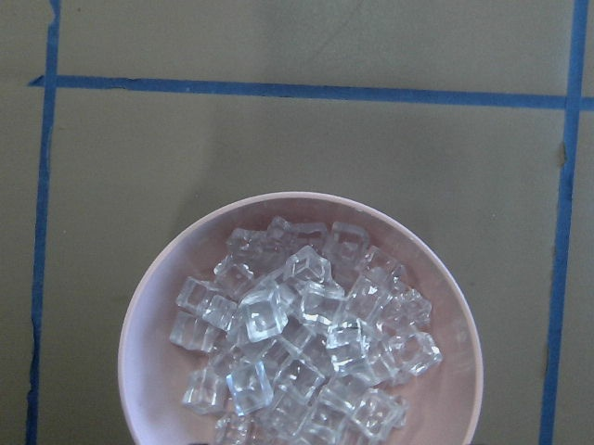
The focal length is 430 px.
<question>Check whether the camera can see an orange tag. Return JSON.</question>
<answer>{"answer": false}</answer>
<question>Which is the closer of the two, the point at x=372, y=165 or the pink bowl @ x=140, y=307? Return JSON.</question>
<answer>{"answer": "pink bowl @ x=140, y=307"}</answer>
<question>At which pixel can you see any ice, and how far away, in inches? Return JSON.</question>
<answer>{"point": [306, 344], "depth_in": 10.6}</answer>
